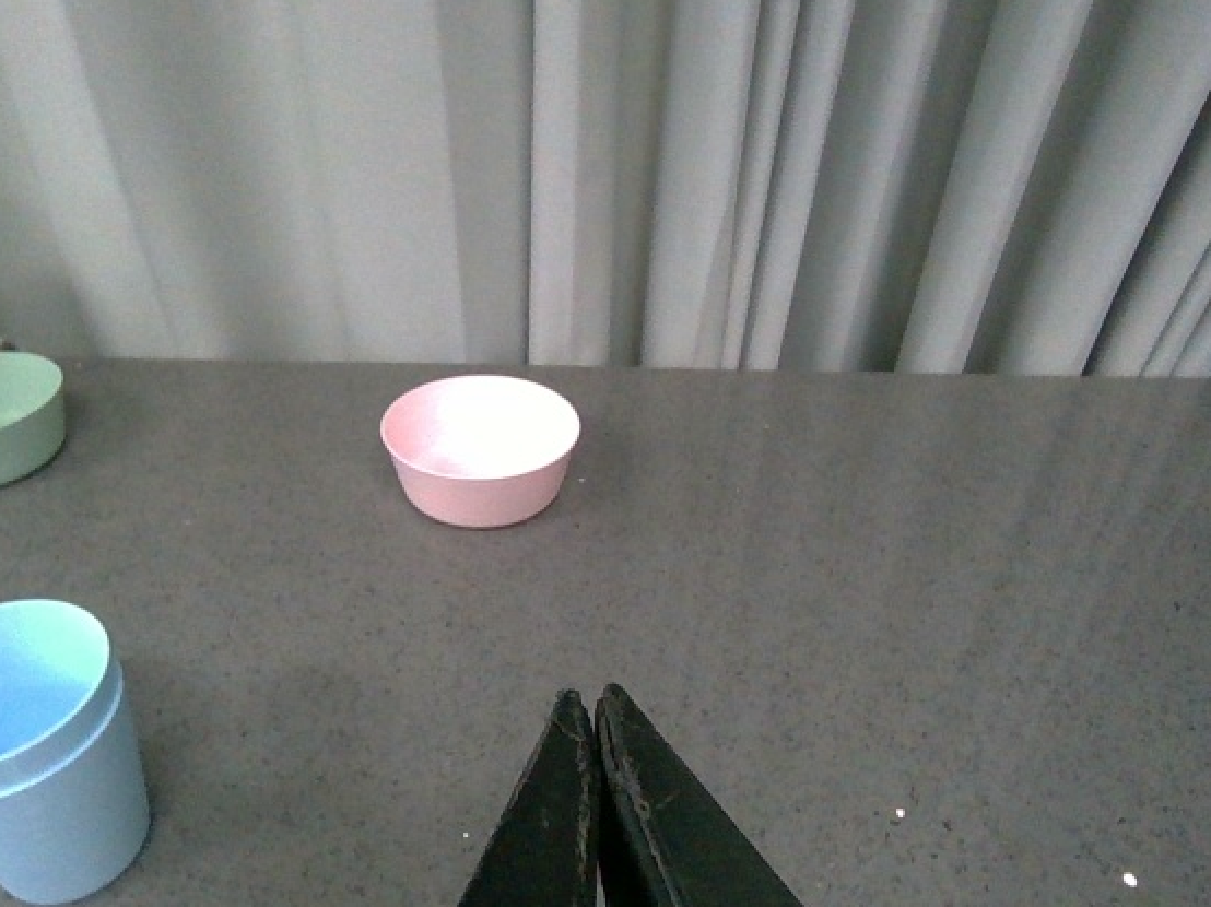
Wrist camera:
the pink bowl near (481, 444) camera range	0.584 meters
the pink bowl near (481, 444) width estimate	0.111 meters
